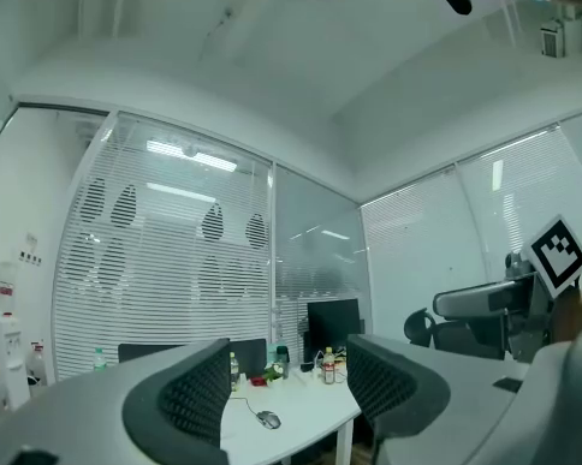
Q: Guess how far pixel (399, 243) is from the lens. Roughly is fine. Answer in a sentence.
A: Looking through the camera, pixel (399, 243) is about 170 cm away.
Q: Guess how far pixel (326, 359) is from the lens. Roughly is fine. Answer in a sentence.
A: Looking through the camera, pixel (326, 359) is about 84 cm away.
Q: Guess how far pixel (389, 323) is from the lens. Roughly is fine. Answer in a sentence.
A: Looking through the camera, pixel (389, 323) is about 157 cm away.
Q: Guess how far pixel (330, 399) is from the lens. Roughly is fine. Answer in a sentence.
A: Looking through the camera, pixel (330, 399) is about 63 cm away.
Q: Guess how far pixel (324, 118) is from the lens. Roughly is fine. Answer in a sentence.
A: Looking through the camera, pixel (324, 118) is about 232 cm away.
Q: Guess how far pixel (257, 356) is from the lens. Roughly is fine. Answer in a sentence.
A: Looking through the camera, pixel (257, 356) is about 91 cm away.
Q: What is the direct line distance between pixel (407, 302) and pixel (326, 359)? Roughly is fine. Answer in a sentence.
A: Pixel (407, 302) and pixel (326, 359) are 113 cm apart.
